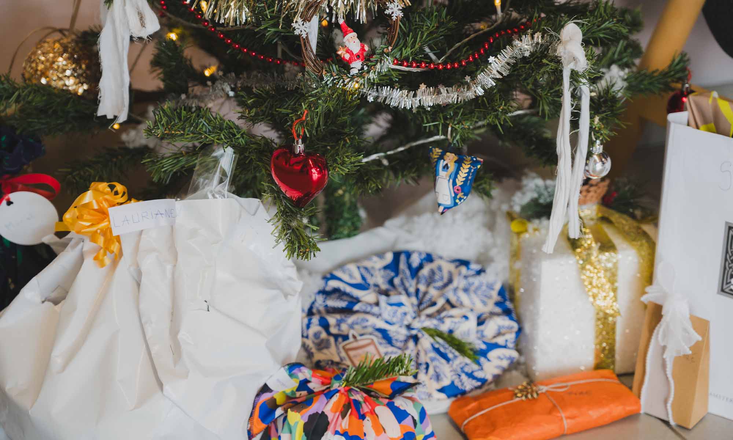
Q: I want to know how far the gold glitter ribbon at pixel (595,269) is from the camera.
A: About 0.841 m from the camera.
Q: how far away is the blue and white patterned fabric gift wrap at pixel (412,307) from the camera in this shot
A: Roughly 0.869 m from the viewpoint.
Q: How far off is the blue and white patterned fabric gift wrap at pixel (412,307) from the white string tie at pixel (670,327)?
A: The distance is about 0.284 m.
